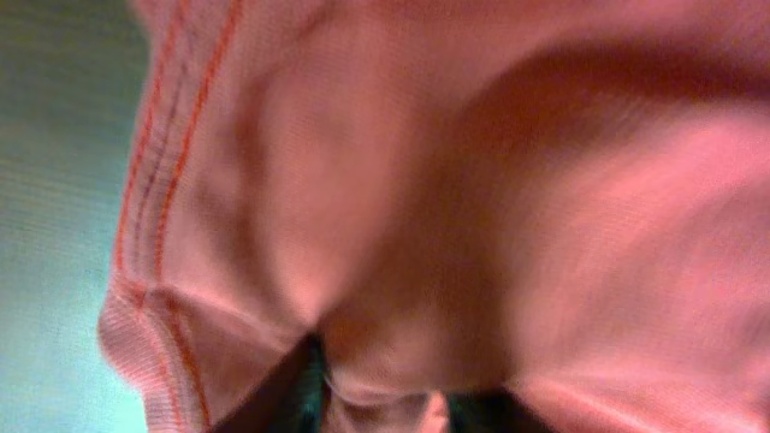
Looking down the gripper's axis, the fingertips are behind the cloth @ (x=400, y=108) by 1 centimeter.
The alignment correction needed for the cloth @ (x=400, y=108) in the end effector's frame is 0.4 cm right and 5.7 cm up.
